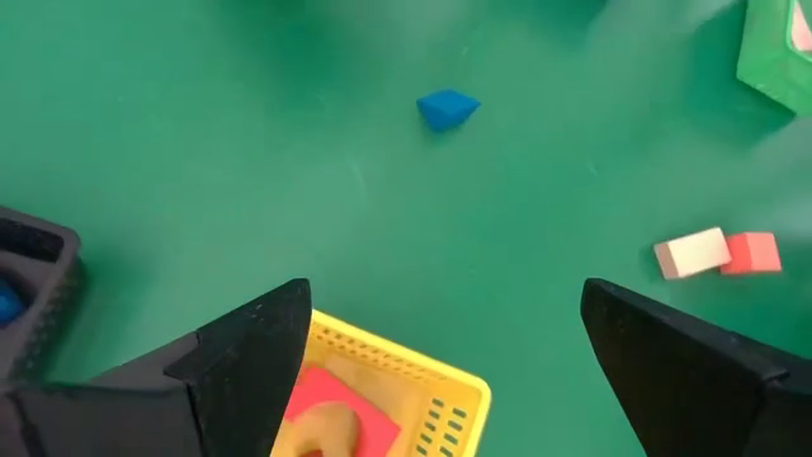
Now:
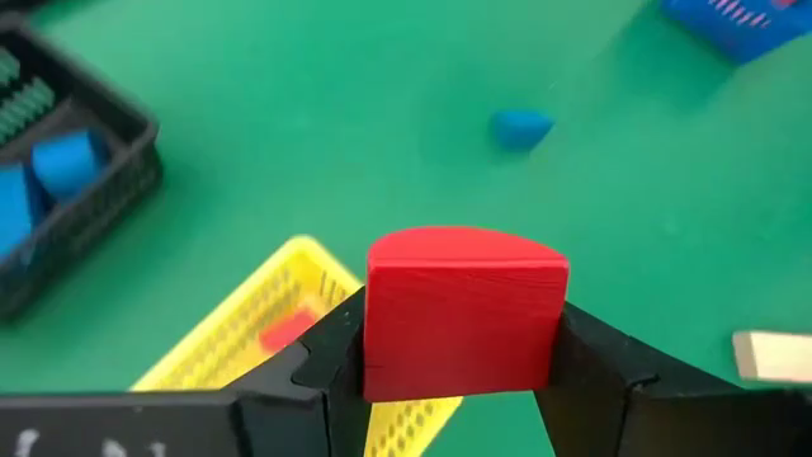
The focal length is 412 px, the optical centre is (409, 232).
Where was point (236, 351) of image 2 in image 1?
hidden
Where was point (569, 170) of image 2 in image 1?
[500, 138]
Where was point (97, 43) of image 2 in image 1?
out of view
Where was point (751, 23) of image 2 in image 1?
out of view
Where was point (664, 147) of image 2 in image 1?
[571, 93]
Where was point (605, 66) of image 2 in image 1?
[504, 22]
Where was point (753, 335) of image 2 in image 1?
[669, 244]
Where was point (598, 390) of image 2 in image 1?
on the gripper
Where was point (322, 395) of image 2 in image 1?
on the gripper
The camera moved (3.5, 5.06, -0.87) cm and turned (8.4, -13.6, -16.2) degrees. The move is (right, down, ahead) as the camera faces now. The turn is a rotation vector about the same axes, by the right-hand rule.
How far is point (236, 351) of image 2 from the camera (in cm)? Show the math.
Match in image 1: hidden, so can't triangulate
Depth by eye ≈ 20.8 cm
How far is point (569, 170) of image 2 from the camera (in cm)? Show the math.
Match in image 1: (500, 138)
Lens distortion: small
Without the rotation = (500, 138) rotated by (-8.4, 13.6, 16.2) degrees = (623, 239)
Parallax in y = 239 − 170 = 69 px
Pixels from centre = 239 − 232 = 7 px
Depth = (focal length × move down − pixels from centre × move ahead) ÷ parallax = (412 × 5.06 − 7 × (-0.87)) ÷ 69 = (2084.72 − (-6.09)) ÷ 69 = 2090.81 ÷ 69 = 30.3 cm
